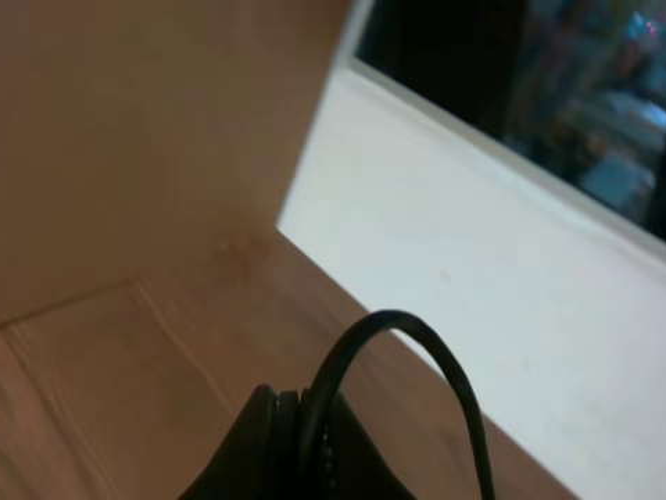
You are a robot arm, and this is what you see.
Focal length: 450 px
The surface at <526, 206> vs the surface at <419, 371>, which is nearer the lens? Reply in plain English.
Closer: the surface at <526, 206>
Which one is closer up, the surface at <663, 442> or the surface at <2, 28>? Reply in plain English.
Should be the surface at <2, 28>.
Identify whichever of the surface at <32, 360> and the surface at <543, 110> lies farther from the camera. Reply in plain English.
The surface at <543, 110> sits farther back.
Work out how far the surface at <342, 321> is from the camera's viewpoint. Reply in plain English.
Estimated at 84.6cm.
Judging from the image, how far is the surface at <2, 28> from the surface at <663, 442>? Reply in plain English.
approx 91.6cm
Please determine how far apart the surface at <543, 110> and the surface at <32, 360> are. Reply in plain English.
Looks like 78.3cm.
